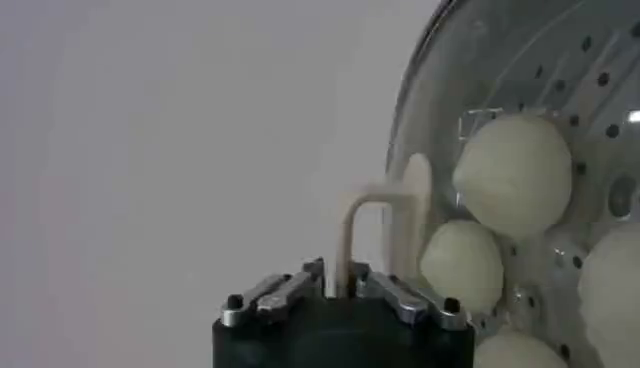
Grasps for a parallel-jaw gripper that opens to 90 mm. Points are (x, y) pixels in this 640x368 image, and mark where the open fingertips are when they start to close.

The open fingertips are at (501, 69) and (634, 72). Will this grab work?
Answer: No

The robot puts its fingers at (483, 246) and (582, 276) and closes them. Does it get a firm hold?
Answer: No

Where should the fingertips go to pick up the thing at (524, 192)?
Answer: [[501, 241], [518, 105]]

